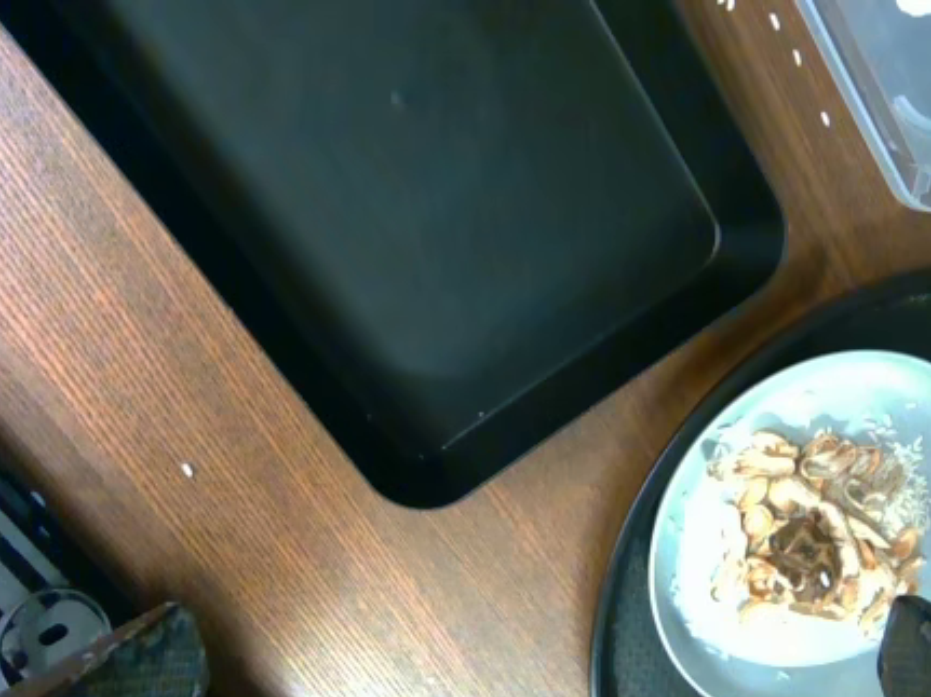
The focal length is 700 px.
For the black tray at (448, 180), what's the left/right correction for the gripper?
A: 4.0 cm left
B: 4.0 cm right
A
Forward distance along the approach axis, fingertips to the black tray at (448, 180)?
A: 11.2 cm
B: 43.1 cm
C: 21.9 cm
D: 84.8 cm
C
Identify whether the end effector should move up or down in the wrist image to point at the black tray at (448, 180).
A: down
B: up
B
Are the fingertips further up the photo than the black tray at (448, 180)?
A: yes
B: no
B
